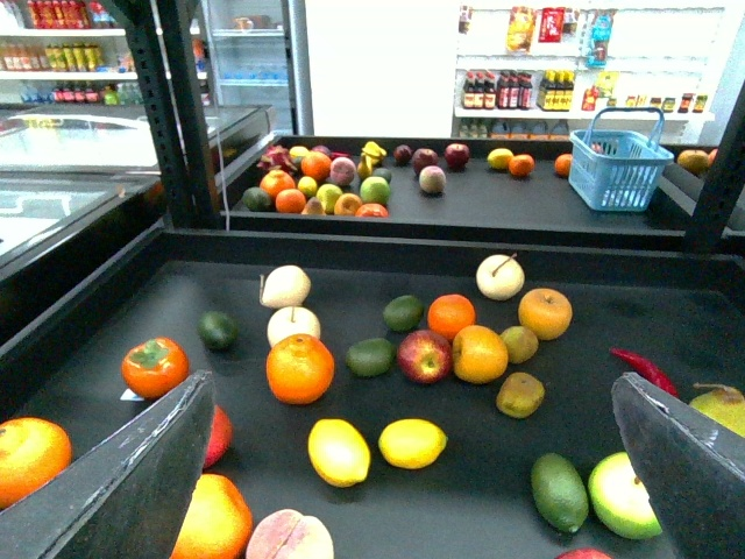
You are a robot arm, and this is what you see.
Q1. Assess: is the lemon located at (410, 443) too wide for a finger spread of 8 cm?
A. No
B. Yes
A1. A.

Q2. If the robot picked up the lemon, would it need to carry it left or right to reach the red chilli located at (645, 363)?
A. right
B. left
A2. A.

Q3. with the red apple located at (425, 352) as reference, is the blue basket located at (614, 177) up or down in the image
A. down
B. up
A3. B.

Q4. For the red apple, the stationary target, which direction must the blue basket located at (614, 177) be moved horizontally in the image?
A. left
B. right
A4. A.

